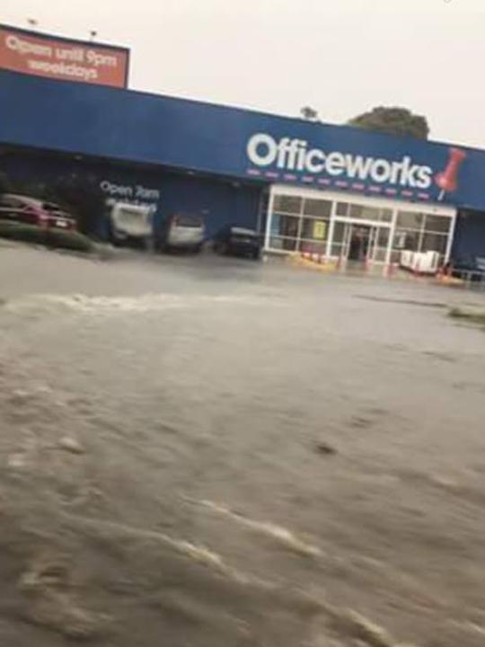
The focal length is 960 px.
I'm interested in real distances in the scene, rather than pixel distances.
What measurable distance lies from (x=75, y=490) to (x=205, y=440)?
1571mm

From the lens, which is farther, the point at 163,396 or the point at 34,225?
the point at 34,225

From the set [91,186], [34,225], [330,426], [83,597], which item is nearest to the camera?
[83,597]

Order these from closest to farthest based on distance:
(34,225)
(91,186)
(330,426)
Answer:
(330,426) < (34,225) < (91,186)

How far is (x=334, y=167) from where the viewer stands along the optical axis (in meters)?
46.0

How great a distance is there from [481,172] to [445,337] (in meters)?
33.4

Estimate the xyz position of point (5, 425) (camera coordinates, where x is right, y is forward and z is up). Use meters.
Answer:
(-1.64, 6.64, -0.71)

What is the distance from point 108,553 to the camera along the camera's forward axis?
14.3 ft

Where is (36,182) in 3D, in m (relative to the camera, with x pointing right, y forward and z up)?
(-9.49, 44.09, 6.47)

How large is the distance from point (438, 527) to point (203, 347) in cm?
668

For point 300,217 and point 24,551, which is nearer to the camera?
point 24,551

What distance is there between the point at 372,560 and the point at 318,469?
163 cm

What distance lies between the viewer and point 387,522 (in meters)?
5.21

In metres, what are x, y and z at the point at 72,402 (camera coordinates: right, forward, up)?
(-1.38, 7.75, -0.64)

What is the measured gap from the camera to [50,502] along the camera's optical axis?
5.02 meters

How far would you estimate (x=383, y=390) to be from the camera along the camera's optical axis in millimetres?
9516

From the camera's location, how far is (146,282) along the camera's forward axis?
2178 centimetres

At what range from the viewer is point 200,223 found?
43.2 m

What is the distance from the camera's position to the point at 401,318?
18344 millimetres

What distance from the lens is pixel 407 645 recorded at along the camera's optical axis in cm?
366

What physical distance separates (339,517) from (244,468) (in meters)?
0.99

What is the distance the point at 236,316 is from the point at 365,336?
7.73ft
